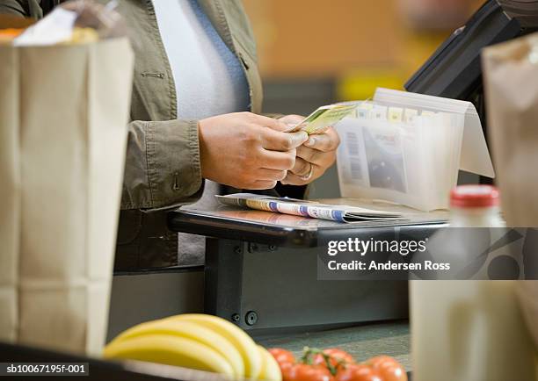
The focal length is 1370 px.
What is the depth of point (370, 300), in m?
1.833
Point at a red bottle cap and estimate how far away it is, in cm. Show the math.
Pixel: (474, 197)
Edge pixels: (450, 197), (498, 196)
Size in the image = sqrt((498 - 450)^2 + (197 - 196)^2) = 48 px
True size: about 4.2 cm
Distance = focal length * true size / size in the image = 1370 * 4.2 / 48 = 119.9 cm
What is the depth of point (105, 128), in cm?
126.0
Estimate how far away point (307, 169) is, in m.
1.974
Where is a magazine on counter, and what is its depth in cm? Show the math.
Pixel: (309, 209)
Edge pixels: (216, 197), (406, 218)
Size in the image = sqrt((406 - 216)^2 + (218 - 197)^2) = 191 px
True size: about 23.8 cm
Distance = focal length * true size / size in the image = 1370 * 23.8 / 191 = 170.7 cm
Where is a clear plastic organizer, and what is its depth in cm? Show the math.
Pixel: (410, 148)
Edge pixels: (338, 157), (483, 141)
Size in the image = sqrt((483 - 338)^2 + (157 - 141)^2) = 146 px
True size: about 20.1 cm
Distance = focal length * true size / size in the image = 1370 * 20.1 / 146 = 188.6 cm
